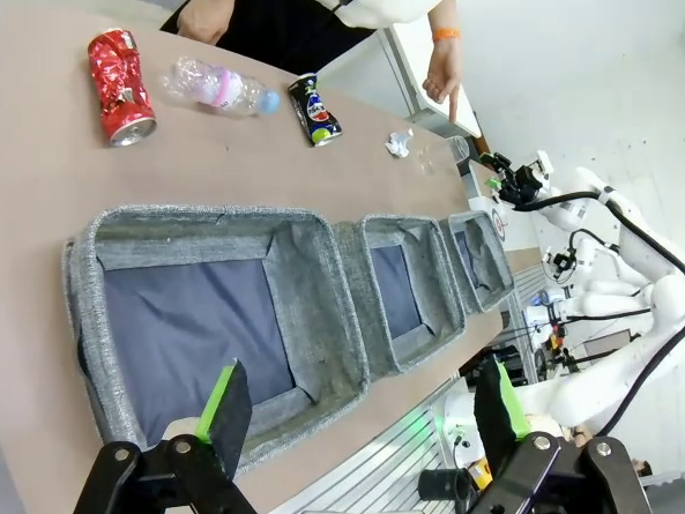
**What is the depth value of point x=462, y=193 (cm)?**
118.9

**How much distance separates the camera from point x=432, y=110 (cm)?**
132.2

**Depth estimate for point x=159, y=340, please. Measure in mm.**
364

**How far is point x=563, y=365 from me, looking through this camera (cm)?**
230.3

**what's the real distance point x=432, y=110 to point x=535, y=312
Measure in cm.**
126.1

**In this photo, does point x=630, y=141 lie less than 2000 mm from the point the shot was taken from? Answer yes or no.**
No.

